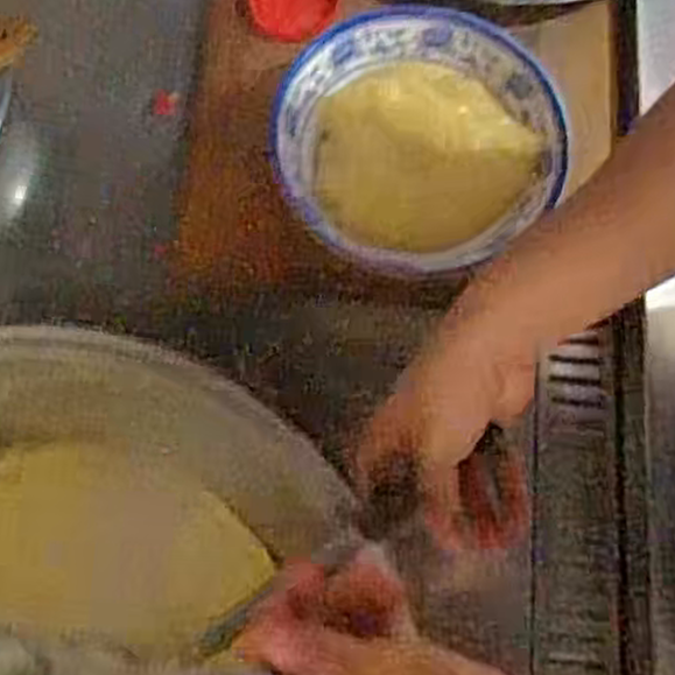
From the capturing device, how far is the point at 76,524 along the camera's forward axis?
796 millimetres

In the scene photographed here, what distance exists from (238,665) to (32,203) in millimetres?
433

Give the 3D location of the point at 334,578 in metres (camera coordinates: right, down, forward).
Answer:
(-0.004, 0.146, 0.595)

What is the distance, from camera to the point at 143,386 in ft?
2.056

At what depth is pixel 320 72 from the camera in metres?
0.629

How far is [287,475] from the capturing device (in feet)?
2.044

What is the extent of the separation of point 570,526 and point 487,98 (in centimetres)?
29.3

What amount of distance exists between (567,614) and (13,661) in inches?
14.67

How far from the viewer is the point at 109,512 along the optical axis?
0.803 metres

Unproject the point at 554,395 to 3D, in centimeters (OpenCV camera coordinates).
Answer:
(14.6, 3.6, 65.1)

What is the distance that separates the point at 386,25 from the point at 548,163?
0.147m

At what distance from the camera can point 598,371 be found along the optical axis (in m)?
0.649

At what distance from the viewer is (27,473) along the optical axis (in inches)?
30.34

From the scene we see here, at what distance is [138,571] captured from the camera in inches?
32.30

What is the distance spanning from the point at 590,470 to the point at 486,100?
0.850ft

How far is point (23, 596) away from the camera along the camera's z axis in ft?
2.572

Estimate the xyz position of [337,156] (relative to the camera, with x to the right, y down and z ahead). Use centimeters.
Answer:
(0.0, -12.2, 60.9)
